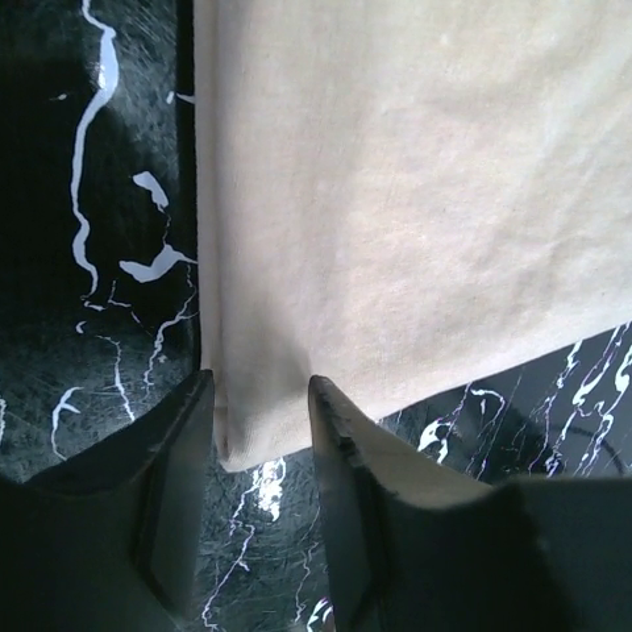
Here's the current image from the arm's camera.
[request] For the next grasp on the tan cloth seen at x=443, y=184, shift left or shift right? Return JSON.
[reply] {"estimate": "right"}
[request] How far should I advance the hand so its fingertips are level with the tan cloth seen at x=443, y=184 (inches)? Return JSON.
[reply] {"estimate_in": 1.9}
